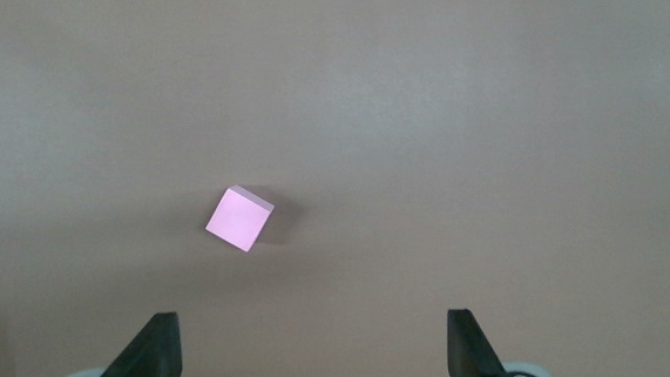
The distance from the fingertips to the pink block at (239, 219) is 43.7 centimeters.
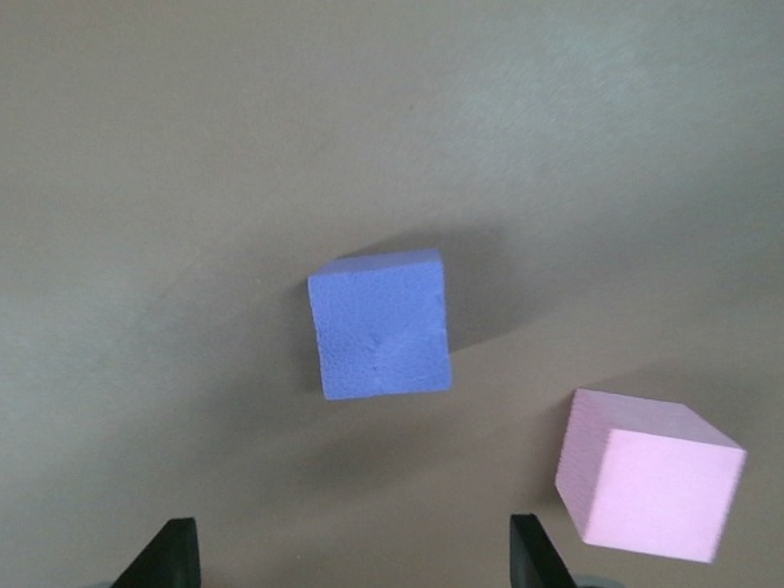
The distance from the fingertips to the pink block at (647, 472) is 15.4 centimeters.
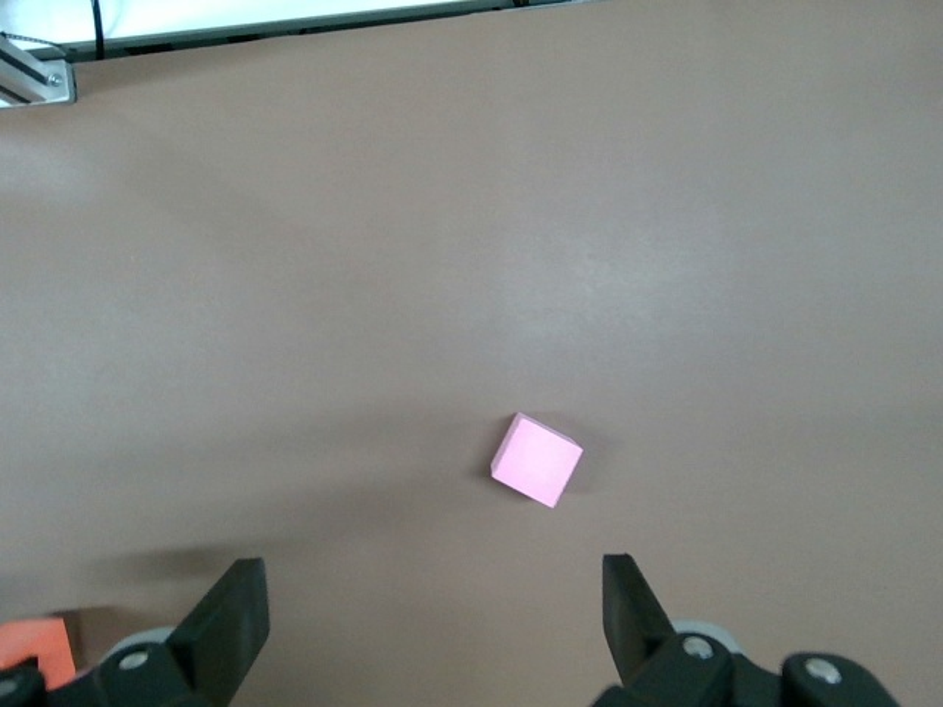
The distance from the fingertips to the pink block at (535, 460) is 35.5 centimeters.
